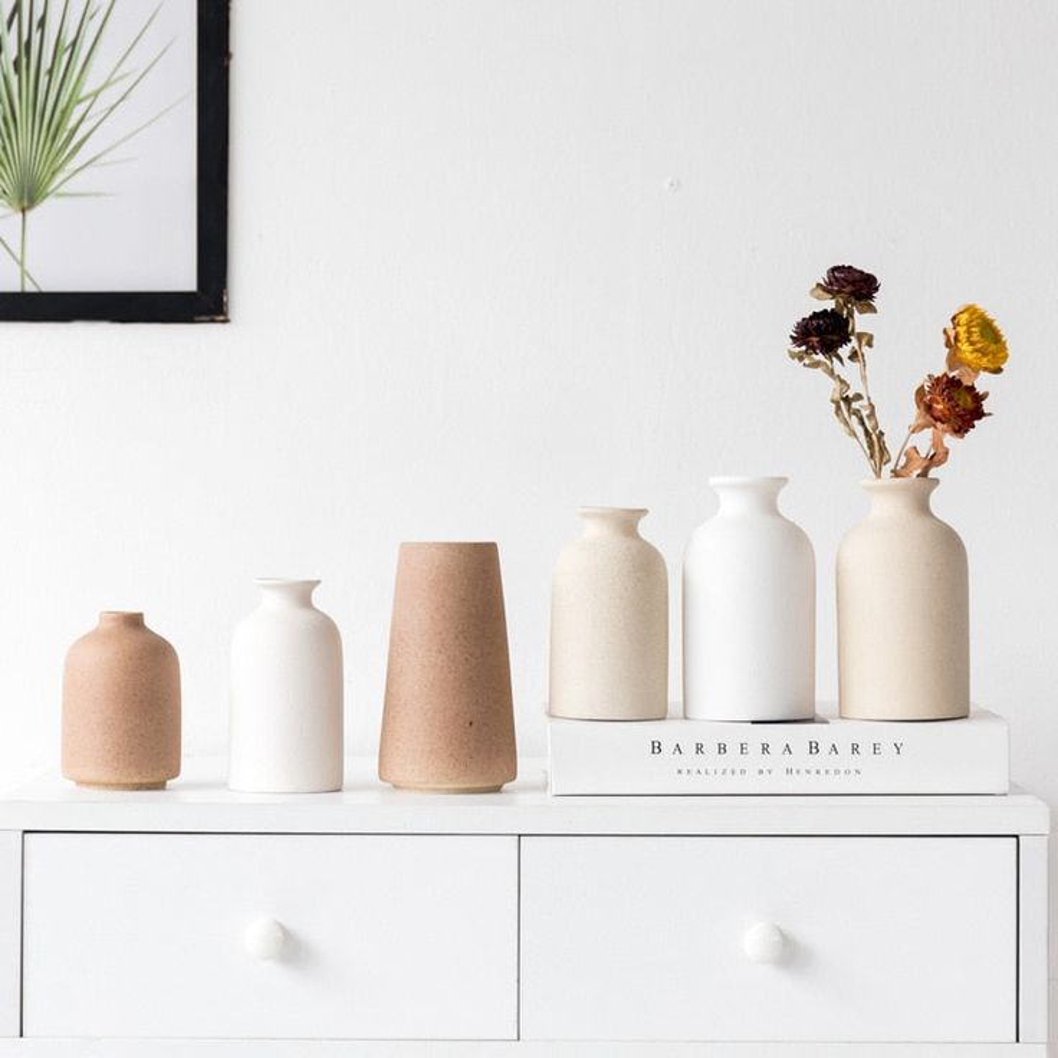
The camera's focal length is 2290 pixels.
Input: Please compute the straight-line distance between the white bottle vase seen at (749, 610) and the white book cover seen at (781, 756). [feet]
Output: 0.3 ft
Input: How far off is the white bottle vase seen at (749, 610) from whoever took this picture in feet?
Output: 4.5 ft
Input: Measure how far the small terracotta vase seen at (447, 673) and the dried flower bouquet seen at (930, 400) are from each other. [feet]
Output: 1.1 ft
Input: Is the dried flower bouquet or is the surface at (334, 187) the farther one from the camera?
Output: the surface at (334, 187)
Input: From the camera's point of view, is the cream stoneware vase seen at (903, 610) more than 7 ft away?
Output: no
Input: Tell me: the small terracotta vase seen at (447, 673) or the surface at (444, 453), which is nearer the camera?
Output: the small terracotta vase seen at (447, 673)
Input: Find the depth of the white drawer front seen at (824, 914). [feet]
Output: 4.4 ft
